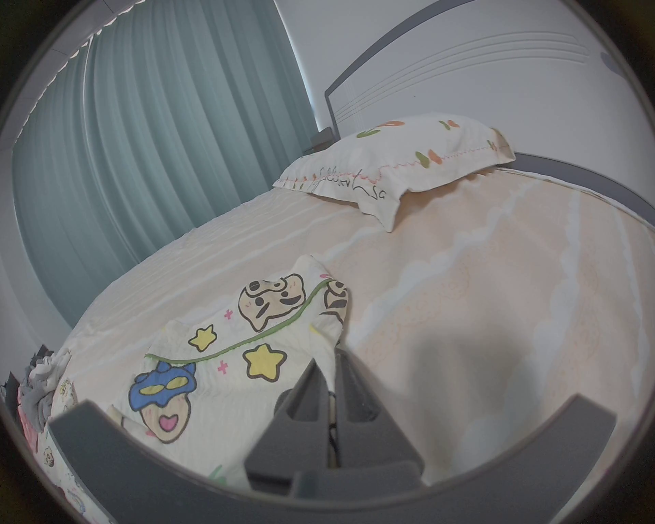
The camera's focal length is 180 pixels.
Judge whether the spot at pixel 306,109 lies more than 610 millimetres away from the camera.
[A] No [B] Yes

[B]

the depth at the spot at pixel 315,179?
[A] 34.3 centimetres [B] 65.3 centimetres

[A]

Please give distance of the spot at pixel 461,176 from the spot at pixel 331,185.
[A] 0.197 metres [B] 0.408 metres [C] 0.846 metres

[A]

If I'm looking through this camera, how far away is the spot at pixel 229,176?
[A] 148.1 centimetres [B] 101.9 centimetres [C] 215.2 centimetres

[B]

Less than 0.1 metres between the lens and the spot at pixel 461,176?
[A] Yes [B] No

[B]

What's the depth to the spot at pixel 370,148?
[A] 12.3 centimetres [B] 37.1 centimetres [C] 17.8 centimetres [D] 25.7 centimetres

[C]

